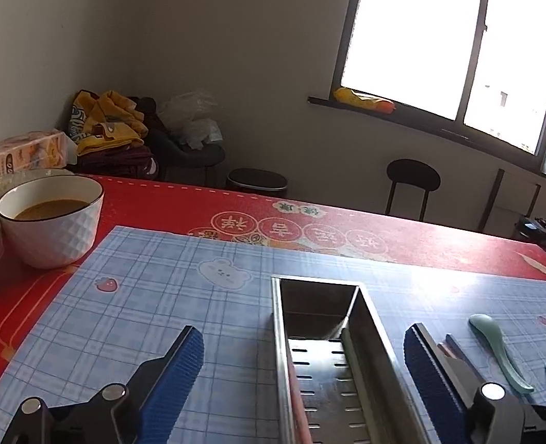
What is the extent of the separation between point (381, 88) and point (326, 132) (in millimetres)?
381

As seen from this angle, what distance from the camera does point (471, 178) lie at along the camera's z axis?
132.7 centimetres

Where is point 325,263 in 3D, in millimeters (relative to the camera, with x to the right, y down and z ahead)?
(71, 56, 422)

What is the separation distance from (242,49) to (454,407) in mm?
1295

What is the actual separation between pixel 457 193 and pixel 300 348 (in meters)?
1.412

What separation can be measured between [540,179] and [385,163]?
3.280ft

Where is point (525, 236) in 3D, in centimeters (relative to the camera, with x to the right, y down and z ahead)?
(115.5, 4.7, 112.4)

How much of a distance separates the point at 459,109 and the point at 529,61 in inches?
25.58

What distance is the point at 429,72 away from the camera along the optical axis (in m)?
1.271

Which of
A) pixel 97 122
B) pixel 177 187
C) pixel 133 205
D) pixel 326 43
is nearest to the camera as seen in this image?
pixel 133 205

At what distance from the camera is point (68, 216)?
0.283 m

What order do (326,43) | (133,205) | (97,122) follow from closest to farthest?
(133,205) < (97,122) < (326,43)

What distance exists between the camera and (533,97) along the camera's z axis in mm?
1280

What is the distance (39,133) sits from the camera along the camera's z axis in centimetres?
55.4

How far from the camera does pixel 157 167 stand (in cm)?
87.1

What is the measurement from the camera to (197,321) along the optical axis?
28.3 centimetres

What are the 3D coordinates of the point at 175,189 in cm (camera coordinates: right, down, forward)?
(-18.8, -6.4, 58.7)

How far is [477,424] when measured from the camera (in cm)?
5.6

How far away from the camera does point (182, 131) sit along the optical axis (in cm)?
102.7

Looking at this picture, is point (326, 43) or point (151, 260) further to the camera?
point (326, 43)

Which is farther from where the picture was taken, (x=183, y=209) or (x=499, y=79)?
(x=499, y=79)

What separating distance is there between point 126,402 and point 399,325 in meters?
0.316

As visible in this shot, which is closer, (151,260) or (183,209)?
(151,260)
